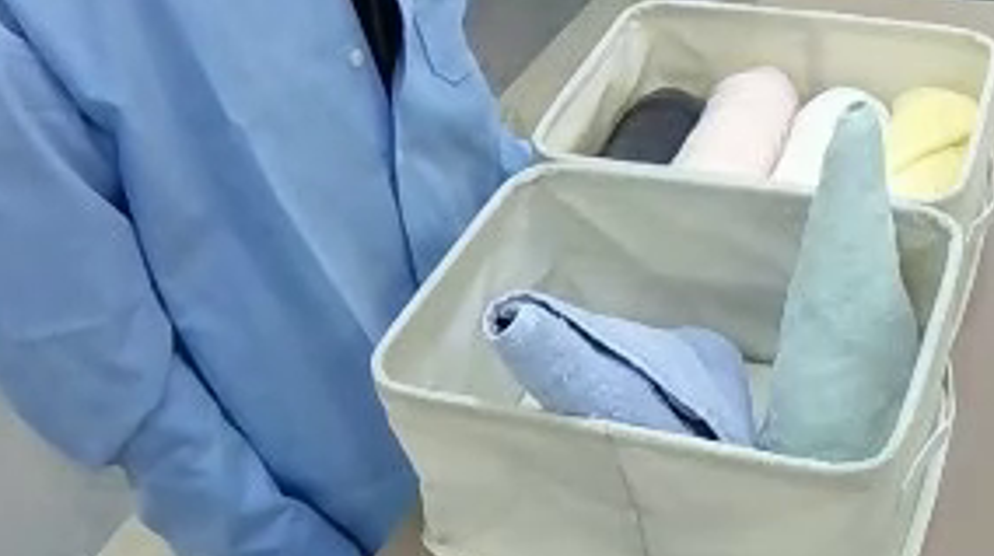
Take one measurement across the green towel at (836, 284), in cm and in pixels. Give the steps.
Real size ≈ 6.1 cm
Opposite edges: (797, 277), (907, 299)
Apparent size = √((907 − 797)² + (299 − 277)²) = 112 px
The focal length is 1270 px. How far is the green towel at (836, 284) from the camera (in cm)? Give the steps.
Depth = focal length × real size ÷ apparent size = 1270 × 6.1 ÷ 112 = 69.2 cm
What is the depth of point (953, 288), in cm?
66.6
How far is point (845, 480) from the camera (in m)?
0.57
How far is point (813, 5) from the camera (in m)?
1.21
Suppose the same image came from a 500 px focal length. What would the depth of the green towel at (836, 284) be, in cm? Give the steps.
Depth = focal length × real size ÷ apparent size = 500 × 6.1 ÷ 112 = 27.2 cm
